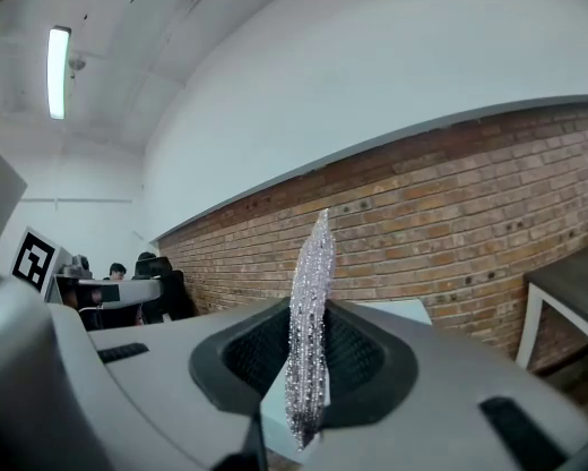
* **measured depth of the sheet seen at <310, 327> (cm):** 9.1
* **depth reading for pixel <420, 169> (cm):** 55.9
* **estimated depth of pixel <372, 125> (cm):** 51.9
* **measured depth of pixel <268, 204> (cm):** 100.9
* **point-to-point distance pixel <370, 205>–the sheet seen at <310, 327> (cm):** 70.9
* **sensor-to-pixel <370, 205> distance (cm):** 69.5
